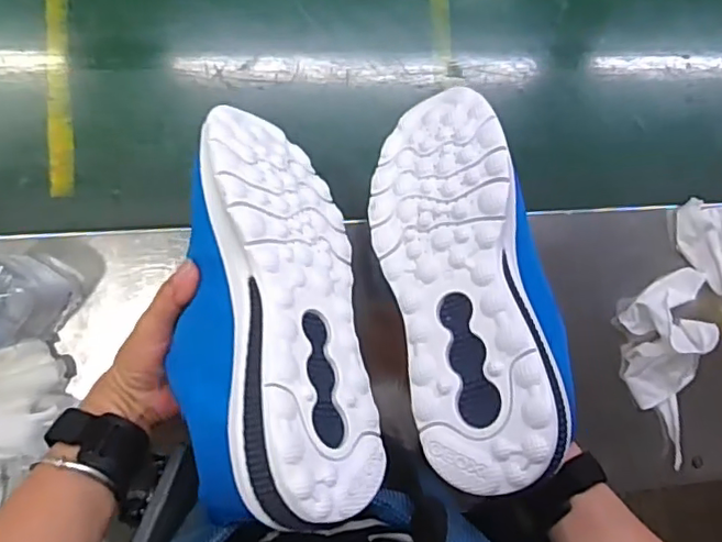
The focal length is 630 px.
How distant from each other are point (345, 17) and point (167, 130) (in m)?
0.195

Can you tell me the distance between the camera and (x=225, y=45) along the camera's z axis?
1.868 feet

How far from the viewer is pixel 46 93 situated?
54.6cm

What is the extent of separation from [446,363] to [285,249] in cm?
12.0

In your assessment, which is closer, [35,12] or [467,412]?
[467,412]

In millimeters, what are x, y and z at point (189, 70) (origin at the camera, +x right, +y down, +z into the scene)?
(-153, -180, 561)

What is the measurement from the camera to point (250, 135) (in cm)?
41.9

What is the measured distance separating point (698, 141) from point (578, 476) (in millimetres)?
408

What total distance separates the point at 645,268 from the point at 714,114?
0.641 feet

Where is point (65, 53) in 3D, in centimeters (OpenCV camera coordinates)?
(-25.7, -19.0, 54.8)

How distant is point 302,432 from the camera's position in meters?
0.338

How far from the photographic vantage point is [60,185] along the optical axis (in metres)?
0.549

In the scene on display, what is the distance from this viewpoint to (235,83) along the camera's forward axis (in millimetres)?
569

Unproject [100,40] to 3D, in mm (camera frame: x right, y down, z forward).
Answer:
(-229, -204, 553)

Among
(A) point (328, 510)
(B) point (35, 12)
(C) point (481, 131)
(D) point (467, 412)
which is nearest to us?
(A) point (328, 510)

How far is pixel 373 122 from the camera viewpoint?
1.874 feet

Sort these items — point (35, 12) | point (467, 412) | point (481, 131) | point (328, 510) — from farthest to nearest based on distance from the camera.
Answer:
point (35, 12)
point (481, 131)
point (467, 412)
point (328, 510)

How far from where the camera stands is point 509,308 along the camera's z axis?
36.9 centimetres

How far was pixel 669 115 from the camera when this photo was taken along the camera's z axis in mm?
640

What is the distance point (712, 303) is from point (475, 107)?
0.356 metres

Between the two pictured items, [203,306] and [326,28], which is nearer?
[203,306]

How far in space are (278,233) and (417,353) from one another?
114mm

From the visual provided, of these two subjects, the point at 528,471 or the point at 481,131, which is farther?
the point at 481,131
